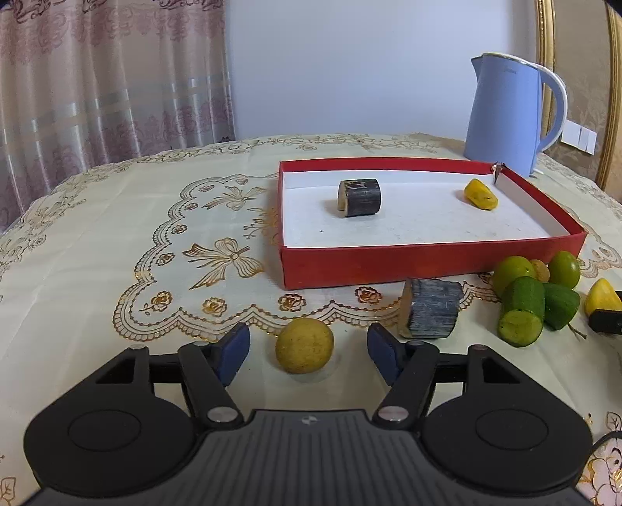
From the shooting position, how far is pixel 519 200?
0.315 metres

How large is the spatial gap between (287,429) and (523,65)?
1.981ft

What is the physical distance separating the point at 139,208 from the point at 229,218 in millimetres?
143

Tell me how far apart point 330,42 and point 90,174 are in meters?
1.009

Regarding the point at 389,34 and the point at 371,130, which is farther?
the point at 371,130

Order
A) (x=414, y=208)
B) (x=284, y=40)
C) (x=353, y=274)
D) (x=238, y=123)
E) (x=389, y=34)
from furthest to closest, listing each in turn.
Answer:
1. (x=238, y=123)
2. (x=284, y=40)
3. (x=389, y=34)
4. (x=414, y=208)
5. (x=353, y=274)

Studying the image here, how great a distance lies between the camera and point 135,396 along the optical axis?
6.1 cm

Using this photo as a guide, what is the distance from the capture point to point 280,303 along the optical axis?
193mm

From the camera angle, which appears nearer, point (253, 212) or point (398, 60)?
point (253, 212)

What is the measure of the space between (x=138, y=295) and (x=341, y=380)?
164mm

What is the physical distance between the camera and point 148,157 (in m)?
0.529

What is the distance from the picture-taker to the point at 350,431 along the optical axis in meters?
0.055

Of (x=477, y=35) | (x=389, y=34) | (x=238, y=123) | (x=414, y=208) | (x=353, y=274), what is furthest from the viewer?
(x=238, y=123)

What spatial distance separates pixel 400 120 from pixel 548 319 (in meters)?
1.138

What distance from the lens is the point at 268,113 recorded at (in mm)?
1178

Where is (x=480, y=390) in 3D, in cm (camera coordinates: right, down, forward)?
(4.7, 3.6, 6.3)

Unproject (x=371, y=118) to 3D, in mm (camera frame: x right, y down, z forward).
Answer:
(262, -590, 1107)

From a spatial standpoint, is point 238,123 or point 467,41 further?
point 238,123

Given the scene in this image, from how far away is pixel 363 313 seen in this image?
7.32 inches

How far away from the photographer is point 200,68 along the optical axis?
977 mm

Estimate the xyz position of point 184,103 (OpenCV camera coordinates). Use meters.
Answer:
(-0.505, -0.626, 0.979)

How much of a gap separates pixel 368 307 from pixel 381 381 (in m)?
0.057

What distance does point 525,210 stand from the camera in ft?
0.994
